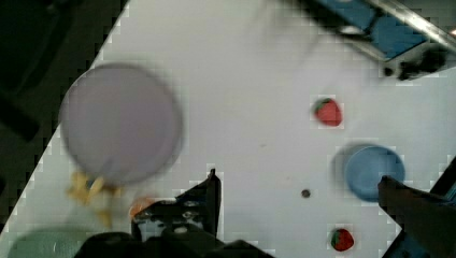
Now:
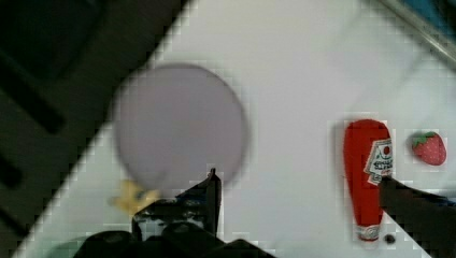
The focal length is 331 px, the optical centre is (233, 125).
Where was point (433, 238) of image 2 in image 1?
on the gripper
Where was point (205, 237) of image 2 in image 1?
on the gripper
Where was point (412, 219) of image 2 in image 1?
on the gripper
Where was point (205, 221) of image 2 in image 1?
on the gripper
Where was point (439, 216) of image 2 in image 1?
on the gripper
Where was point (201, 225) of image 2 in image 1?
on the gripper
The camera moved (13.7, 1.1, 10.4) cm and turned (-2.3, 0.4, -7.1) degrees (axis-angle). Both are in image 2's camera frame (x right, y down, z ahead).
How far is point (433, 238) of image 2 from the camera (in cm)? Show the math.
Match in image 1: it moves with the camera, so can't triangulate
Depth by eye ≈ 12.9 cm
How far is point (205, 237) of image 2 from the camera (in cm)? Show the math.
Match in image 1: it moves with the camera, so can't triangulate
Depth by eye ≈ 9.7 cm
